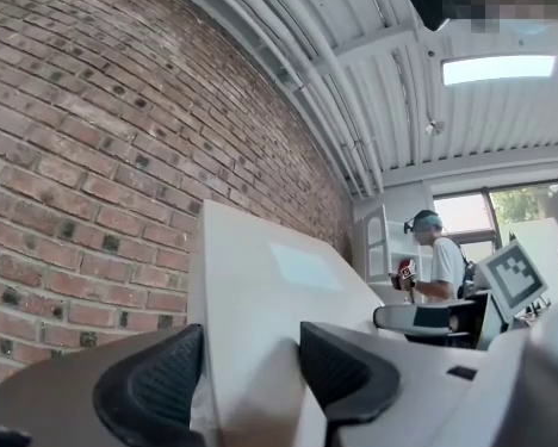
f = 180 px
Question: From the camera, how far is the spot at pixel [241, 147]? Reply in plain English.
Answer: 77.3 cm from the camera.

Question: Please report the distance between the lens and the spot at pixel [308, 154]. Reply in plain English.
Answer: The camera is 145.6 cm from the spot at pixel [308, 154].

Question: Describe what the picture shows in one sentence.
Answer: A gripper's two dark fingers are on either side of the edge of a white panel in a room with a brick wall and a white ceiling, while a person wearing headgear stands in the background near a window.

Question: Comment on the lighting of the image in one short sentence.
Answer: The room is brightly lit, with daylight coming through the window and a bright panel on the ceiling.

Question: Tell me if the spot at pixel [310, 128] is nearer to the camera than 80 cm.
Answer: no

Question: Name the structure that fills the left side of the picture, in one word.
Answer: Wall

